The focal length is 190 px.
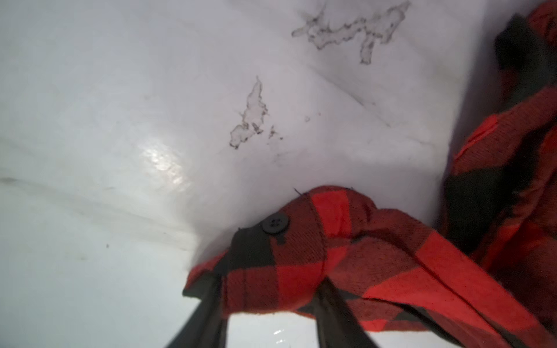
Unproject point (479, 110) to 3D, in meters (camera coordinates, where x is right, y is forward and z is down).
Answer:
(0.101, 0.096, -0.028)

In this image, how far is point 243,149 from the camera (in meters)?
0.088

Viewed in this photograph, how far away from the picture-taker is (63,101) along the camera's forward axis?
74mm

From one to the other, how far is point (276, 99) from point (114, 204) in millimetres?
86

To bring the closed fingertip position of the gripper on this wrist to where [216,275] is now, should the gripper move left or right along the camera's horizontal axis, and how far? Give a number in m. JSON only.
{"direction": "left", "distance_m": 0.024}

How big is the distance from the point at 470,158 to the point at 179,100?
13.7 centimetres

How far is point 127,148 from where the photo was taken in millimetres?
82

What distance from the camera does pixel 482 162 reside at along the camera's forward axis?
93 millimetres

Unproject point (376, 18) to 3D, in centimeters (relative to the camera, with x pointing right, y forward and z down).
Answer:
(4.1, 7.7, -5.7)

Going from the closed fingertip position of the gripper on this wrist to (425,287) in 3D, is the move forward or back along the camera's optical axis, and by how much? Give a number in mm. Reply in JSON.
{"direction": "back", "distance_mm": 19}

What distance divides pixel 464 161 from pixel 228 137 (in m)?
0.117

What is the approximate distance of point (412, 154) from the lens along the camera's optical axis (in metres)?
0.099

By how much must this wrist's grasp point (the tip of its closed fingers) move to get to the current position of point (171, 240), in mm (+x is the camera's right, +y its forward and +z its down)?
(-51, 5, -18)

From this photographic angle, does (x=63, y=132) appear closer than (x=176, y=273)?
Yes

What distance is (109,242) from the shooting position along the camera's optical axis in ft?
0.311

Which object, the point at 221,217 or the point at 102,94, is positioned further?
the point at 221,217

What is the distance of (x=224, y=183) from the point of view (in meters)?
0.092

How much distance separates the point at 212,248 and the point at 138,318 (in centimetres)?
6.3

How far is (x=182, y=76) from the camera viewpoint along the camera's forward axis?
7.6cm

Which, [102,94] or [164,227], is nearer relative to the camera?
[102,94]

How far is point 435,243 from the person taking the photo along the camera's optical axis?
8.0 cm

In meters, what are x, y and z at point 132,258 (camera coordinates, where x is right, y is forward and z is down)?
(-0.073, 0.099, 0.041)

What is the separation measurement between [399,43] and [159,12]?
9.4 cm

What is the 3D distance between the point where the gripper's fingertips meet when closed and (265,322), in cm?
5.3
